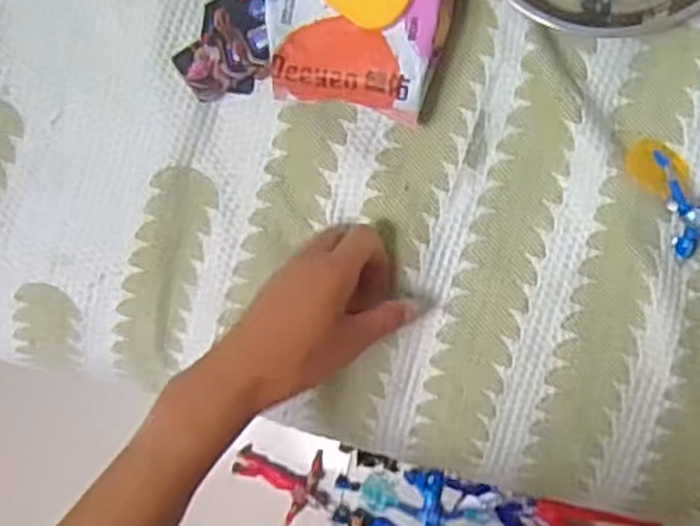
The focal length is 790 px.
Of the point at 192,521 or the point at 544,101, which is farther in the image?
the point at 192,521

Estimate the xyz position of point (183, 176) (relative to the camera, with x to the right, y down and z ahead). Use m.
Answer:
(-0.113, -0.060, 0.559)

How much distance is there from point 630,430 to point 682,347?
0.207 feet

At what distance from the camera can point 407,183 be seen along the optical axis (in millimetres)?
520

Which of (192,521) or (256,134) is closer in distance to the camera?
(256,134)

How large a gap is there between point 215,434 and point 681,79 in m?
0.356

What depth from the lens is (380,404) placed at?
542 millimetres

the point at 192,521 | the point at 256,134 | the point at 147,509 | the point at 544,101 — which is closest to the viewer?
the point at 147,509

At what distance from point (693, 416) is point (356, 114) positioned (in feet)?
0.965

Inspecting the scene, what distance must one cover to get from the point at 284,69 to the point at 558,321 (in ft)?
0.780

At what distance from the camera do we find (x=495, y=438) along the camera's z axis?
52.3 centimetres

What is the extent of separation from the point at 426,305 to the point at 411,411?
0.245ft

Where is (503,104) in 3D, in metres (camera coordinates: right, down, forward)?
(0.101, -0.104, 0.509)

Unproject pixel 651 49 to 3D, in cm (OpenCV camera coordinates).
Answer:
(19.6, -13.9, 49.3)

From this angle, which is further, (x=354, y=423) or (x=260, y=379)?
(x=354, y=423)

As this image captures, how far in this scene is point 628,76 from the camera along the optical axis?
50.0cm

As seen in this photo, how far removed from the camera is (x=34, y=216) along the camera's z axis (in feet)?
1.890

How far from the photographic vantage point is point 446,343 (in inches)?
20.45

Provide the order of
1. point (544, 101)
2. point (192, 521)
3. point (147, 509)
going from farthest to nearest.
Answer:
point (192, 521) > point (544, 101) > point (147, 509)

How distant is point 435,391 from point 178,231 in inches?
8.16

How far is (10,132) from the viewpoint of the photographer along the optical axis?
57.7 cm

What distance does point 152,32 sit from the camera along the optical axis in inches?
22.03

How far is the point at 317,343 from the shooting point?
17.66 inches
